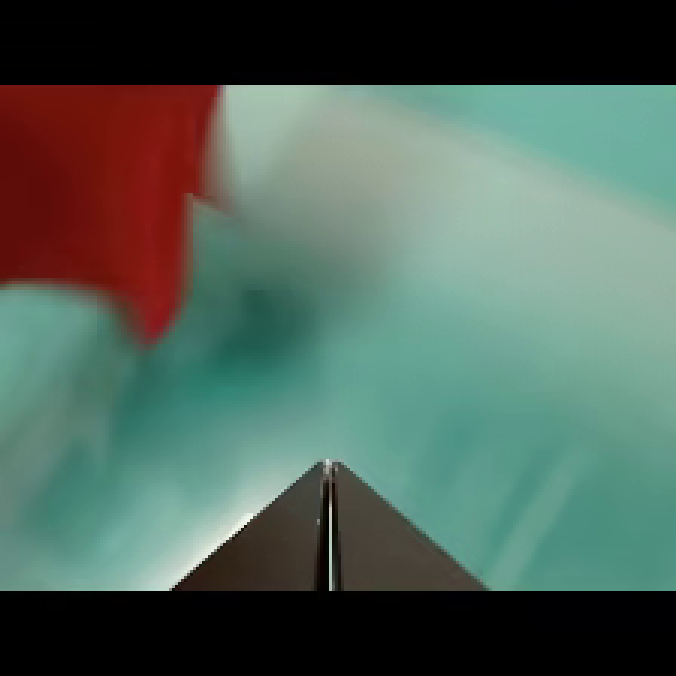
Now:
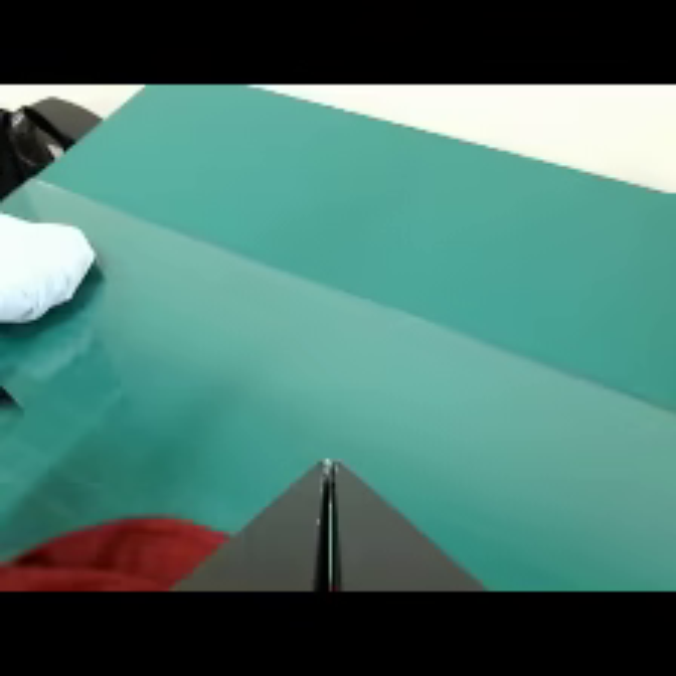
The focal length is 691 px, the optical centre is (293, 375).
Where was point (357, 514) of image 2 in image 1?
on the gripper
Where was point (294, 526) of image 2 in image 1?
on the gripper
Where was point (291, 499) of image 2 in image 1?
on the gripper
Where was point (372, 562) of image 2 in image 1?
on the gripper
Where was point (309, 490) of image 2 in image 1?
on the gripper
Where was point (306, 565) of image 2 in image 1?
on the gripper
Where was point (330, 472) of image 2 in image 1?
on the gripper
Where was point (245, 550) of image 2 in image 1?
on the gripper
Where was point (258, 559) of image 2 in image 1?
on the gripper
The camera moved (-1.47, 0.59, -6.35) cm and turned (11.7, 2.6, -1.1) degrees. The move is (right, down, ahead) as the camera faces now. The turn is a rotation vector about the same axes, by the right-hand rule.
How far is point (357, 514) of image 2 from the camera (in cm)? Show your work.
Same point in image 1: it moves with the camera, so can't triangulate
Depth by eye: about 13.3 cm
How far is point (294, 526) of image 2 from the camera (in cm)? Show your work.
Same point in image 1: it moves with the camera, so can't triangulate
Depth by eye: about 12.8 cm
